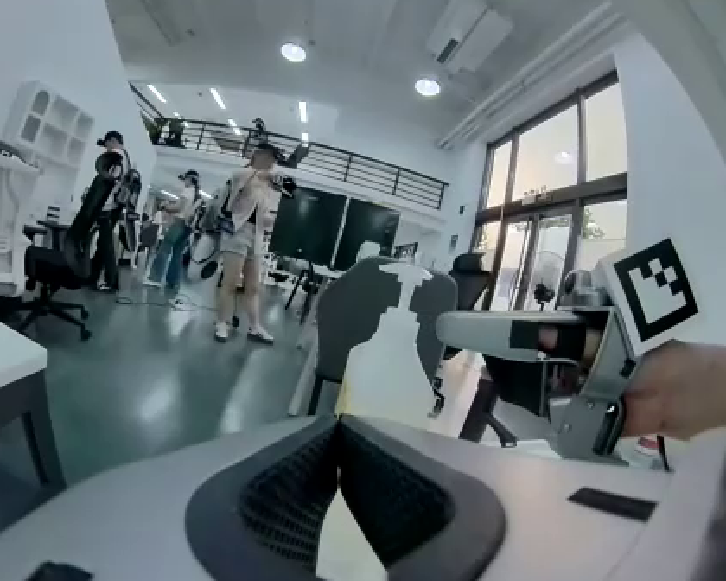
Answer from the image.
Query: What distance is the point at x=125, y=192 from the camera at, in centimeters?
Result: Roughly 184.6 cm.
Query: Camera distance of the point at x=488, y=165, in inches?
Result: I'd say 210.7 in.
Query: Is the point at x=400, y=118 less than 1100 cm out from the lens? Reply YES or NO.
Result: YES
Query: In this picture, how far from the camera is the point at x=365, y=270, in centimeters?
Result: The camera is 72.8 cm from the point at x=365, y=270.
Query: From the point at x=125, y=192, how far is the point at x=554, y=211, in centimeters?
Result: Around 547.6 cm, point to point.
